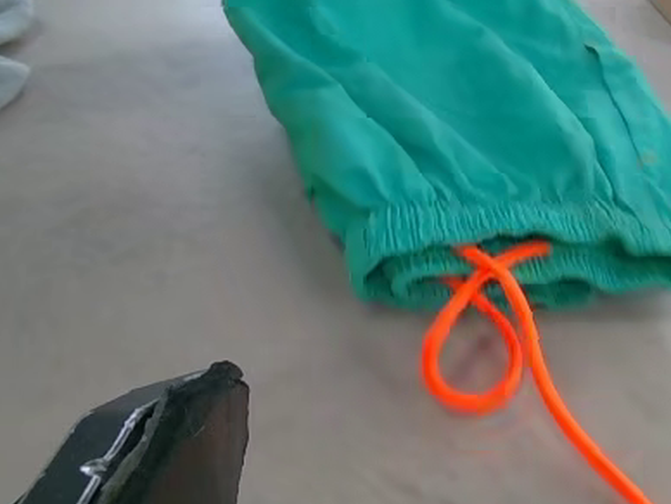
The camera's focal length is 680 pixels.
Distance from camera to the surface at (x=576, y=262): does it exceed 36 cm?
no
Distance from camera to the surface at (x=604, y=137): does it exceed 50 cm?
no
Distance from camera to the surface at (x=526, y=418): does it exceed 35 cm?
no
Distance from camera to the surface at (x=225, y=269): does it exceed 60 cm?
no
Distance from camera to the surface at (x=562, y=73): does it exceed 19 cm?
yes
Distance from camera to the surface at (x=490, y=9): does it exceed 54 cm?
no
